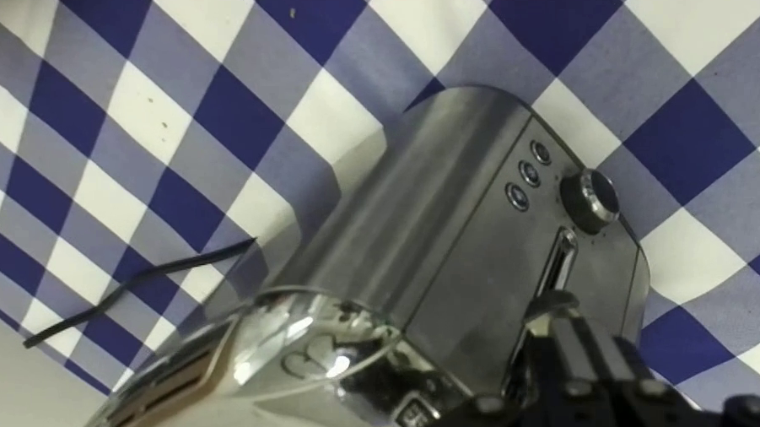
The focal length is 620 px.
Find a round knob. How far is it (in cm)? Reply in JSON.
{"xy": [590, 197], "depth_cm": 26.3}
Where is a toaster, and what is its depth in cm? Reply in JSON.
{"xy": [353, 332], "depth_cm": 17.3}
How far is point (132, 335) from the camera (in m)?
0.486
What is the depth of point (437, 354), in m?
0.178
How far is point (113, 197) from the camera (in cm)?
41.0
